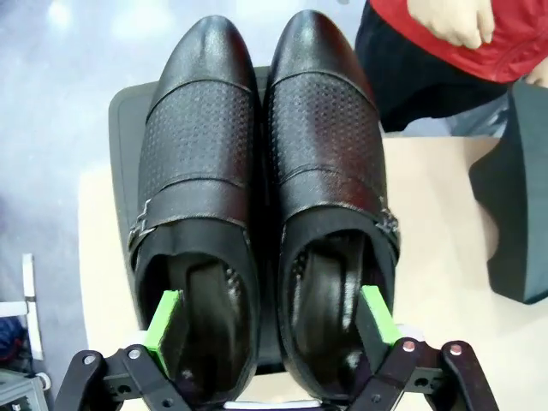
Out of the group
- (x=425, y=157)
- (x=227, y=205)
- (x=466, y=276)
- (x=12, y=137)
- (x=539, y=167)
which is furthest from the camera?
(x=12, y=137)

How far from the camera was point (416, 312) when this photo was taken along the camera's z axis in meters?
0.314

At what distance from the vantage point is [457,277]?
0.323 metres

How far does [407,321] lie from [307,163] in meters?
0.247

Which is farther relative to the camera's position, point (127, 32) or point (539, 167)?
point (127, 32)

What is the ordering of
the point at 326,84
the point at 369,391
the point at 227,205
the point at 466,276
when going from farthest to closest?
the point at 466,276, the point at 326,84, the point at 227,205, the point at 369,391

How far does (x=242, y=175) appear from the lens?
6.78 inches

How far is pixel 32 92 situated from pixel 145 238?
1.949 m

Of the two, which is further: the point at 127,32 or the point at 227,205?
the point at 127,32

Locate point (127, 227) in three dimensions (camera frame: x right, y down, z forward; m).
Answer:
(-0.121, 0.014, 0.237)

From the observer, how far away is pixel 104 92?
1348 mm

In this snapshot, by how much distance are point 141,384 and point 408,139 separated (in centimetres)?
38.0

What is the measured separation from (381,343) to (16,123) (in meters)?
2.025

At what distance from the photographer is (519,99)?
0.823 ft

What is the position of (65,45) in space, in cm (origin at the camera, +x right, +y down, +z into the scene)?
(-128.1, -101.2, 141.1)

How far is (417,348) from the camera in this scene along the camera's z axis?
0.092 m

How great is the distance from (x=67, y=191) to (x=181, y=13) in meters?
1.139

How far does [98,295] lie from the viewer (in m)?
0.313

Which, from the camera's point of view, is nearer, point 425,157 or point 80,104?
point 425,157

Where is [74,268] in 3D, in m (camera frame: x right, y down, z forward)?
(-0.895, 0.261, 1.178)

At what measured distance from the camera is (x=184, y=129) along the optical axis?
0.175 metres

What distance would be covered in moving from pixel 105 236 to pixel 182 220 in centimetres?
23.4

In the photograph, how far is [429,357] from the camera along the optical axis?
91 mm
